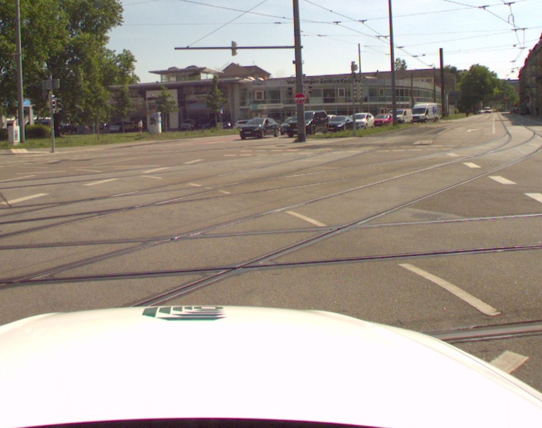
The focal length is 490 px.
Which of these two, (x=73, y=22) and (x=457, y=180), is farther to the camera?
(x=73, y=22)

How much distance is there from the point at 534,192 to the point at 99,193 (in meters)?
8.41

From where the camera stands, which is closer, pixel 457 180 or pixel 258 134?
pixel 457 180

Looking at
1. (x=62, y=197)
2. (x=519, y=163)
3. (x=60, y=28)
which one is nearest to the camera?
(x=62, y=197)

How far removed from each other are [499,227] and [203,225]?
152 inches

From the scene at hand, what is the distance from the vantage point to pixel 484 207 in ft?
28.4

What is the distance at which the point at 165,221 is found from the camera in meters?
7.63

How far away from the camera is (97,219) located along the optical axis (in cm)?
785

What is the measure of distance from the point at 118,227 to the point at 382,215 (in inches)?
156

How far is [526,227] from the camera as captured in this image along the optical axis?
7.21 m

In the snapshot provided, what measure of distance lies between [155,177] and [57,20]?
1427 inches

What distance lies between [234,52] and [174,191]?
20.6 metres

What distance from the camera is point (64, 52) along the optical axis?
149ft

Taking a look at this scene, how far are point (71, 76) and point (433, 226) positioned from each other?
151 ft

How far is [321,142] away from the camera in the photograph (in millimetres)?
27375

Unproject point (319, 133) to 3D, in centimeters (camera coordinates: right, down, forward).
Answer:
(299, -536, 3378)

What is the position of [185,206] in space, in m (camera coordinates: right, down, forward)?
(-1.59, -0.12, 8.89)

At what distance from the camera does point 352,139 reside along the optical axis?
30.3 m

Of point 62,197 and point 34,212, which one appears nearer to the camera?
point 34,212

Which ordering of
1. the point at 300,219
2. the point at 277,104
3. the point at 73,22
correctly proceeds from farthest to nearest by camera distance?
1. the point at 277,104
2. the point at 73,22
3. the point at 300,219

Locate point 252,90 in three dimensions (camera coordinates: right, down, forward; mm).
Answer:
(-3157, -18785, 76081)

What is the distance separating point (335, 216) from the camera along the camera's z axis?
796cm

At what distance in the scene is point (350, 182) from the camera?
1186 centimetres
